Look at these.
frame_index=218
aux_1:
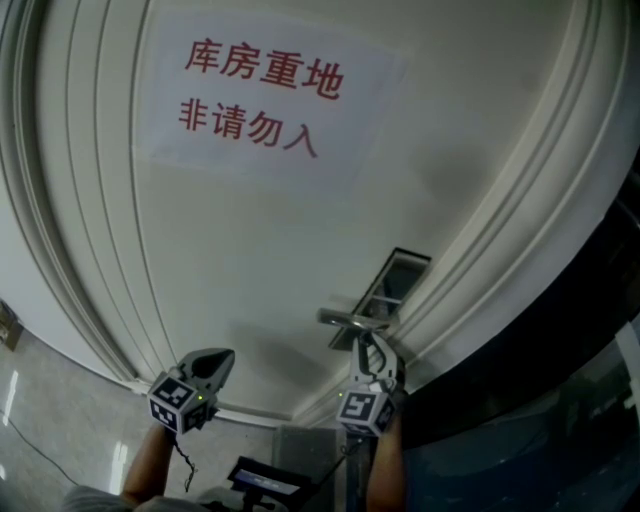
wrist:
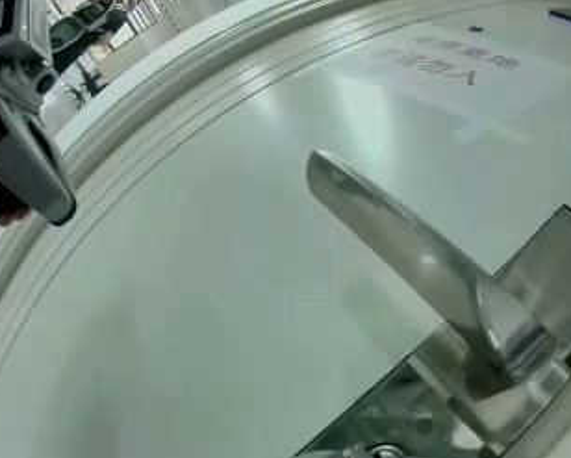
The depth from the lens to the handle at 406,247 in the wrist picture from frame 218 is 95 mm.
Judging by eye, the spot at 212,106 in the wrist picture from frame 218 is 502 mm from the camera.
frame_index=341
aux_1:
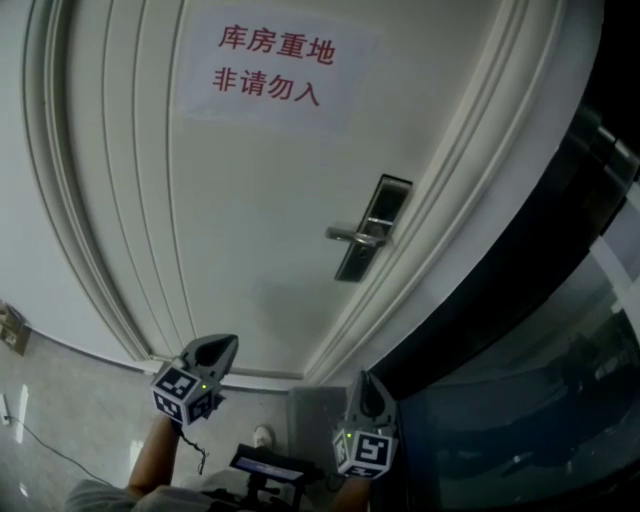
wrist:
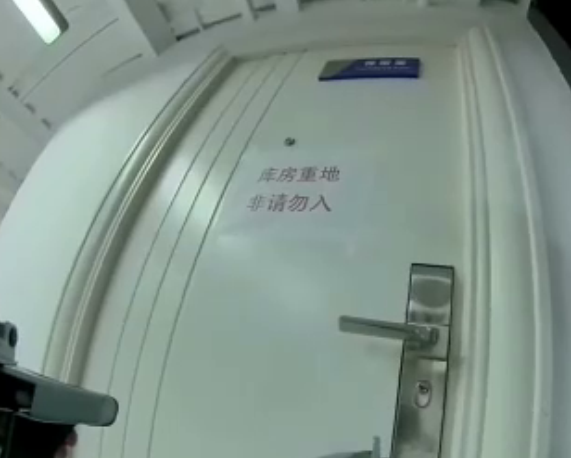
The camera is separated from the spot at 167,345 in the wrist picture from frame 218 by 208 mm.
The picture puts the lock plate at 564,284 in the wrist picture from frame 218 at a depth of 104 mm.
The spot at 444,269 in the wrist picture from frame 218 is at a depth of 81 mm.
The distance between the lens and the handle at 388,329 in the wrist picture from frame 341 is 320 mm.
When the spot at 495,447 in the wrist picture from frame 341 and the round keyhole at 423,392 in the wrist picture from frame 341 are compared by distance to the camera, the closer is the spot at 495,447 in the wrist picture from frame 341.
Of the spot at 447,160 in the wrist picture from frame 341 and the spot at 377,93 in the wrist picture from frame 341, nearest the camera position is the spot at 447,160 in the wrist picture from frame 341.
